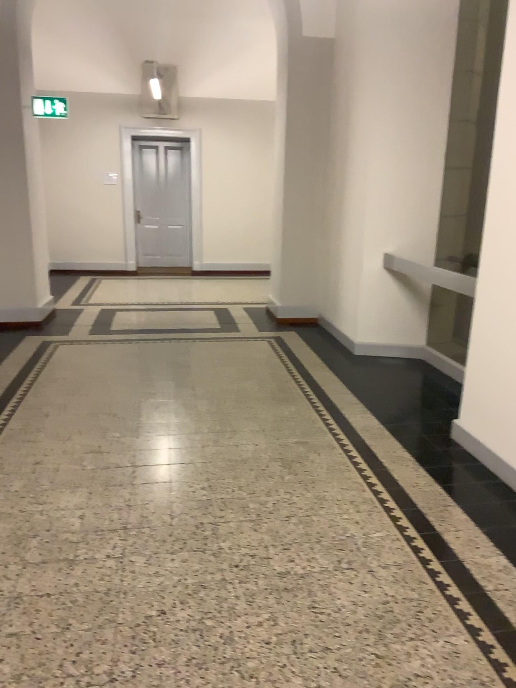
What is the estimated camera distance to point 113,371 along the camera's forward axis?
4.68 m

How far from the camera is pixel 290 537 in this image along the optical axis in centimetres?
253

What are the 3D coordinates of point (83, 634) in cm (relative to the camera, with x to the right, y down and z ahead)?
(-59, 101, 195)

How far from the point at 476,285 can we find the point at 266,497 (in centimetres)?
168

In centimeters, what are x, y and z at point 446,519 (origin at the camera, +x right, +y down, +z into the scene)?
(89, 86, 270)

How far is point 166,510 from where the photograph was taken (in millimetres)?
2707

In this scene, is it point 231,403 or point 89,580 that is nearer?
point 89,580

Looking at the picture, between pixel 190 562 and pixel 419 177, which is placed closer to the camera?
pixel 190 562

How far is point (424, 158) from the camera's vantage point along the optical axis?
4914 millimetres

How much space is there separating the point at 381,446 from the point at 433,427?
0.51 meters

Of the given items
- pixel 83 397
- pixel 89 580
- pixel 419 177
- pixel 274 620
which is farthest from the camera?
pixel 419 177

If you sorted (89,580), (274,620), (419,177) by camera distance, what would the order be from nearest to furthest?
(274,620)
(89,580)
(419,177)

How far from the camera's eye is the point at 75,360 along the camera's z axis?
16.2 ft

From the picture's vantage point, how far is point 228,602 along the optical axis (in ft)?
6.96

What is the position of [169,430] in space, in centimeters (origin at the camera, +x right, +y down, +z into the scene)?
(-55, 59, 361)

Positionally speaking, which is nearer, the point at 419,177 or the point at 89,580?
the point at 89,580

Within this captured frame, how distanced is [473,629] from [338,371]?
9.83ft

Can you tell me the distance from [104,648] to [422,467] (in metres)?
1.94

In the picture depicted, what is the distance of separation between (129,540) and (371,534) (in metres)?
1.06

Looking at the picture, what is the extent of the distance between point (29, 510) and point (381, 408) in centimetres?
241

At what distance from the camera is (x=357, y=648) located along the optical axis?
194 cm

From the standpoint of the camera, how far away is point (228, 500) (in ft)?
9.26

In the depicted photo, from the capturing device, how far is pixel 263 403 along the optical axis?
412 cm
